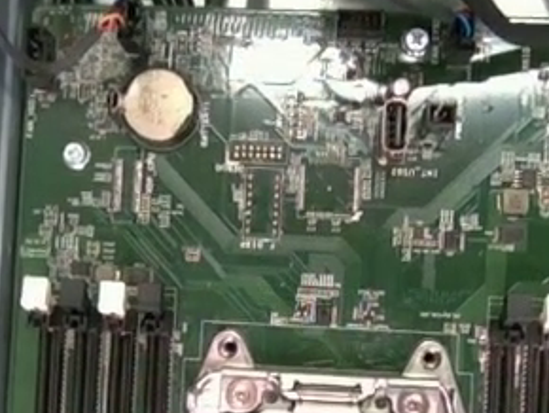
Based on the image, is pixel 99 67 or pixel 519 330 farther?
pixel 99 67

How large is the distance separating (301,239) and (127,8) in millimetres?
78

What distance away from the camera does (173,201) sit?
21.6 cm

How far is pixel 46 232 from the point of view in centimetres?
21.6

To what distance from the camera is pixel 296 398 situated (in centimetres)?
20.0

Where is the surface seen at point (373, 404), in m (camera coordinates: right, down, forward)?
(0.027, 0.054, 0.201)

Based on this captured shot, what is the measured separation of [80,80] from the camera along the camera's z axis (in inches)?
8.73

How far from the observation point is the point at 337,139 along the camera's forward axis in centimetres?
21.6

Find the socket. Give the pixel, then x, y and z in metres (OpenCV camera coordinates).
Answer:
(218, 398), at (-0.015, 0.053, 0.204)

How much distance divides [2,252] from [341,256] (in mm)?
96

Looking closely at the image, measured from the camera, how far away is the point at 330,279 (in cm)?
21.0

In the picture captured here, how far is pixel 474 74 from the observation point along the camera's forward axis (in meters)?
0.217

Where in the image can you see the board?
(425,207)

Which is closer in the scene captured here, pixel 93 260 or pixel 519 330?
pixel 519 330

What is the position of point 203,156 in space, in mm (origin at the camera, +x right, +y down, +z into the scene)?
(-20, -14, 217)

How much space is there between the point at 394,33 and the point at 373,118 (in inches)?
1.00

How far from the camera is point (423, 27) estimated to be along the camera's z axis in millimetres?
219

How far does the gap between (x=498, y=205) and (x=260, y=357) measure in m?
0.079
